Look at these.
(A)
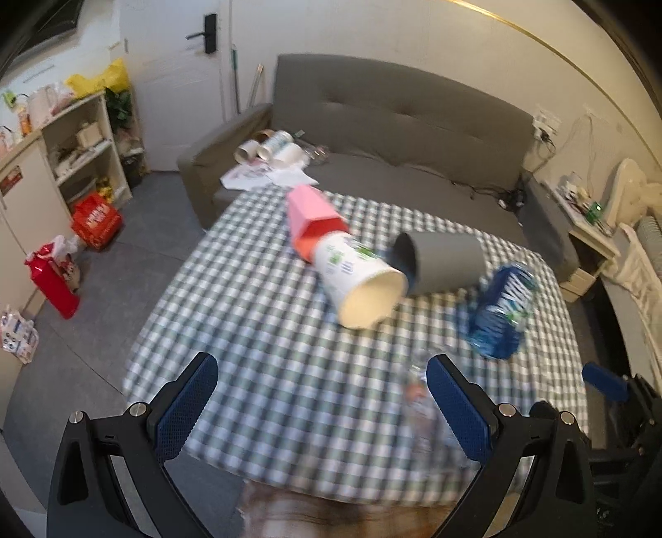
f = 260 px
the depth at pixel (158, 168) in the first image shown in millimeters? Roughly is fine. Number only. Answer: 1490
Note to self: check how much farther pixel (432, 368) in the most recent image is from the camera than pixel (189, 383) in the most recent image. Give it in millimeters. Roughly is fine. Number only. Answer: 21
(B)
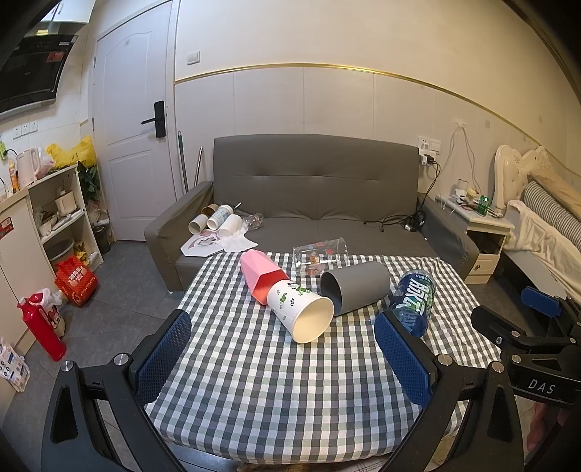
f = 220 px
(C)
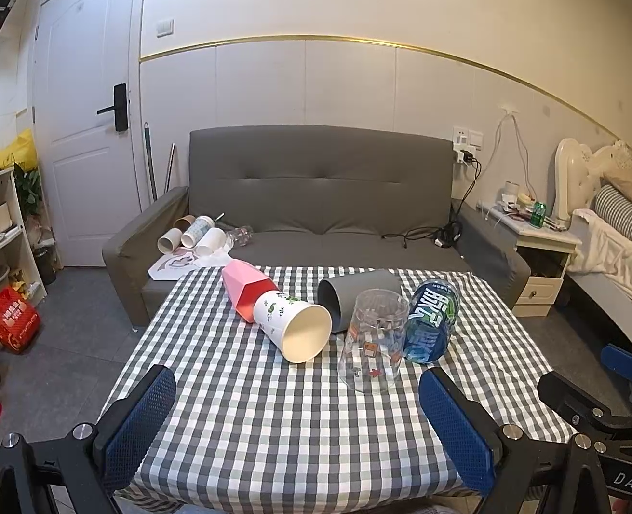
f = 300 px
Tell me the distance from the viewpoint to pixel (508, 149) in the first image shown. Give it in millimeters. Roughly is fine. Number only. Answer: 759
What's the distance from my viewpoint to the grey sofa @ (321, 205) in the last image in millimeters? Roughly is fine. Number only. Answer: 1228
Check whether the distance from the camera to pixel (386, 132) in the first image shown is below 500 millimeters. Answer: no
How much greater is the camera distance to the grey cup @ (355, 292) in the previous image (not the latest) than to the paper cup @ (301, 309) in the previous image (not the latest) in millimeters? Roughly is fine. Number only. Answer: 43
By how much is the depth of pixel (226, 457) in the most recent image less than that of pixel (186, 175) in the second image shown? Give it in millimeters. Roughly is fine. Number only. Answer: 1077
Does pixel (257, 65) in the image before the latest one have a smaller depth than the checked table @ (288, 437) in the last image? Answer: no
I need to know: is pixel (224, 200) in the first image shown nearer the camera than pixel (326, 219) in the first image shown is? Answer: no
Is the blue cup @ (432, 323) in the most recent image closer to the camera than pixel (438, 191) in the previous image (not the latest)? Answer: yes
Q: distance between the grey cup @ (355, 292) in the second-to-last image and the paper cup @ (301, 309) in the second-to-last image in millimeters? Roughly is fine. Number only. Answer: 94
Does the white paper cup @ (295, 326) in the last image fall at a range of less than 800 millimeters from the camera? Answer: yes
